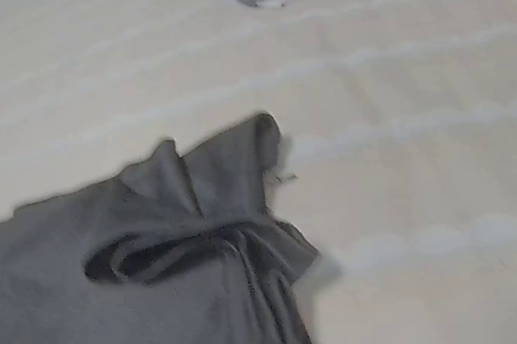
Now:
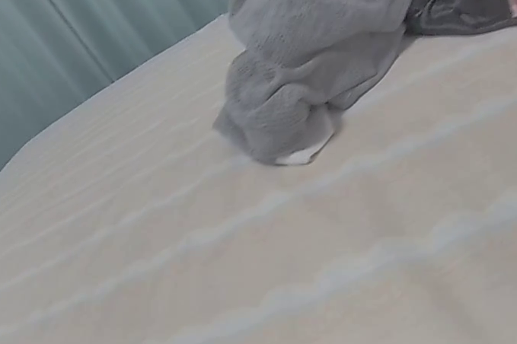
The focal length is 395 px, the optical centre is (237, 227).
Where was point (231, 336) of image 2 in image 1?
[217, 98]
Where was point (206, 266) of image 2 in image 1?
[198, 63]
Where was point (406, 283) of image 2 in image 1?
[331, 76]
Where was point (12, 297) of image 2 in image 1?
[12, 94]
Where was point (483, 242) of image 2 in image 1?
[381, 62]
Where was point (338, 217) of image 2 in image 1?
[295, 40]
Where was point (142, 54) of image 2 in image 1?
out of view
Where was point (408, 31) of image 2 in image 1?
out of view
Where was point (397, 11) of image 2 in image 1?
out of view
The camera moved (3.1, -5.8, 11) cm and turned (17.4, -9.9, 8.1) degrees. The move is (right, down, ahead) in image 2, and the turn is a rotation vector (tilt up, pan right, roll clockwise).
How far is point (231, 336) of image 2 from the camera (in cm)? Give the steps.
Same point in image 1: (217, 98)
Lens distortion: small
Corrected for the turn = (217, 98) rotated by (-17.4, 9.9, -8.1) degrees = (276, 221)
Shift in y = 221 - 336 = -115 px
Pixels from centre = 221 - 227 = -6 px
Depth = (focal length * move down - pixels from centre * move ahead) / shift = (395 * (-5.8) - (-6) * 11) / (-115) = (-2291 - (-66)) / (-115) = -2225 / (-115) = 19.3 cm
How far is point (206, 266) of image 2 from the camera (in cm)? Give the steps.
Same point in image 1: (198, 63)
Lens distortion: too large to triangulate
Estimated depth: about 23.2 cm
